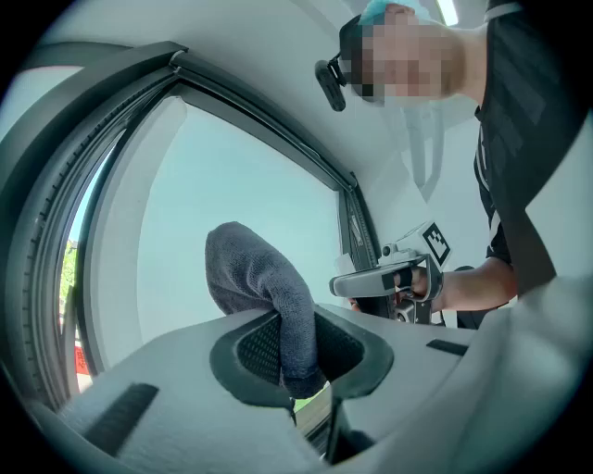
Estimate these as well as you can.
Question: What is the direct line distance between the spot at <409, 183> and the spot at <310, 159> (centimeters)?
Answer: About 47 cm.

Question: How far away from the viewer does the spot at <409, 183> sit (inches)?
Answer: It's 21 in away.

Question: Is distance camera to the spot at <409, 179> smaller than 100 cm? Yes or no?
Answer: Yes

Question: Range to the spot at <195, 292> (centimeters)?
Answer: About 23 cm from the camera.

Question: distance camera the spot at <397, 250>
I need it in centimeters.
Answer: 21 cm.

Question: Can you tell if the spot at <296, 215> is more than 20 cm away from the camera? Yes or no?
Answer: Yes

